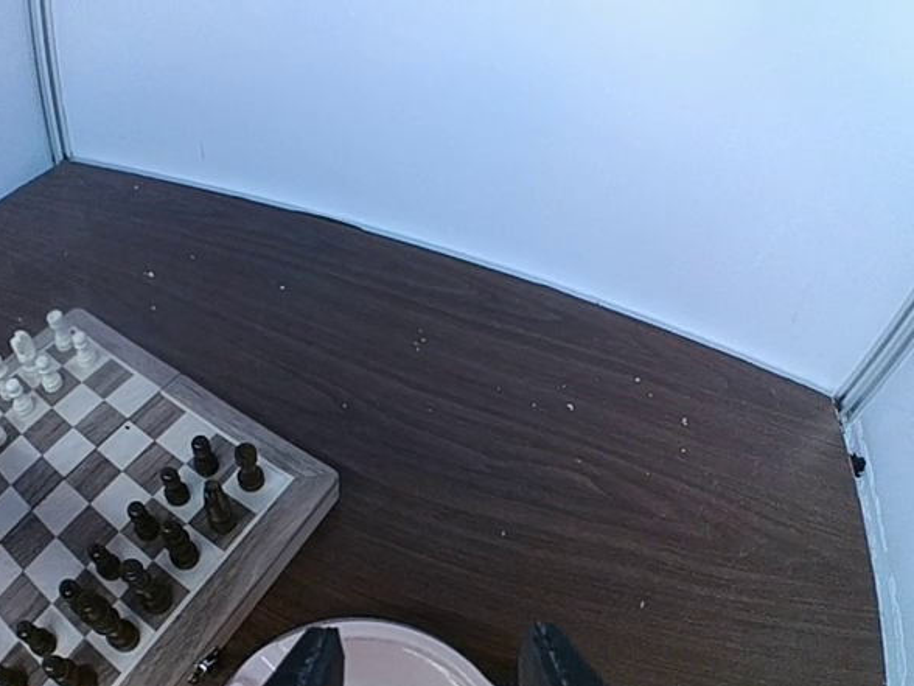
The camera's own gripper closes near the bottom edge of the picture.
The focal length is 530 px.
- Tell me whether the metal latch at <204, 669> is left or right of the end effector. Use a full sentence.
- Relative to the end effector, the metal latch at <204, 669> falls on the left.
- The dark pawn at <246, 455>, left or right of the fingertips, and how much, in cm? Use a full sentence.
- The side-to-side move that centers the gripper on the dark pawn at <246, 455> is 10 cm left.
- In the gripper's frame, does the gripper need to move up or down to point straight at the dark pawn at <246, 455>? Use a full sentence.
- In gripper coordinates, pointing straight at the dark pawn at <246, 455> requires the gripper to move down.
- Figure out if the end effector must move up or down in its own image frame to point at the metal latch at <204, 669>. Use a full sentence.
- In the gripper's camera frame, the direction toward the metal latch at <204, 669> is down.
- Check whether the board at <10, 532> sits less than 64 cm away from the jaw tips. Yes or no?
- yes
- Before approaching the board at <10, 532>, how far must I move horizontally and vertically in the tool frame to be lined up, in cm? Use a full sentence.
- Aligning the claw with the board at <10, 532> in the tool frame takes 26 cm left and 10 cm down.
